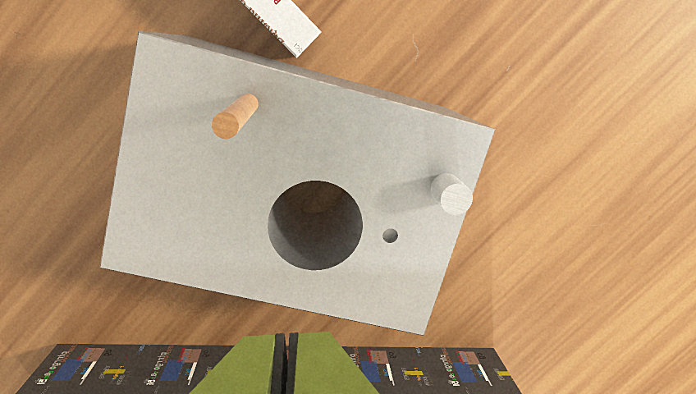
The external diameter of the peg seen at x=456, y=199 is 12 mm.
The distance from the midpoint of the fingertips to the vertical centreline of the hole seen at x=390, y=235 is 37 mm.
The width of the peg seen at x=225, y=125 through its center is 7 mm.
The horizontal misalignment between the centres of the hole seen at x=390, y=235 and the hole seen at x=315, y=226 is 30 mm.
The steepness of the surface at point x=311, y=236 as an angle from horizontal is 90°.
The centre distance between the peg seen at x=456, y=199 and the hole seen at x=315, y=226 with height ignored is 52 mm.
